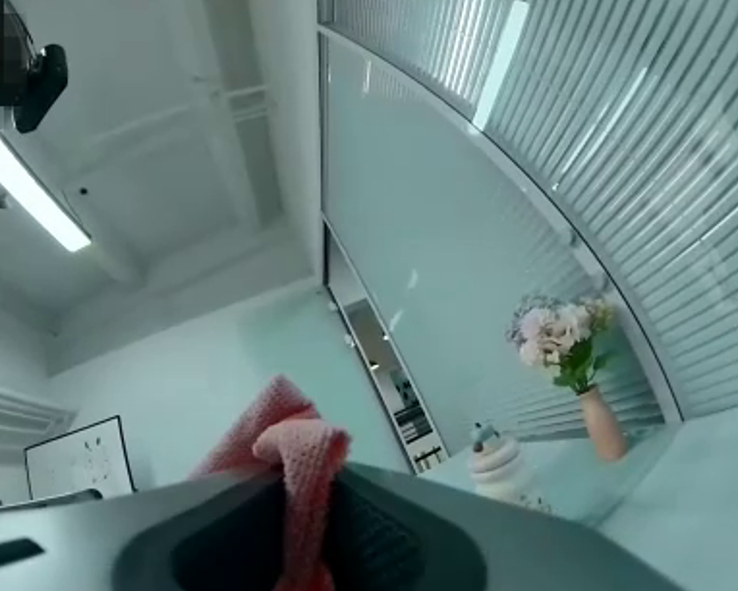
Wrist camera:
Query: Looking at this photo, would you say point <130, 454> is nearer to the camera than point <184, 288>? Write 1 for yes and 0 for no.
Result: 1
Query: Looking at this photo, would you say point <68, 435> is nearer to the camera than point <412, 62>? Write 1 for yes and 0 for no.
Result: 0
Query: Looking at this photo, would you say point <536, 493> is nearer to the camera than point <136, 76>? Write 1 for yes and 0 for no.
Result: 1
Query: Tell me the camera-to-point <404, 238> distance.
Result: Approx. 1.12 meters
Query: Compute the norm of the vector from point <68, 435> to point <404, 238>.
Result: Approx. 2.92 meters
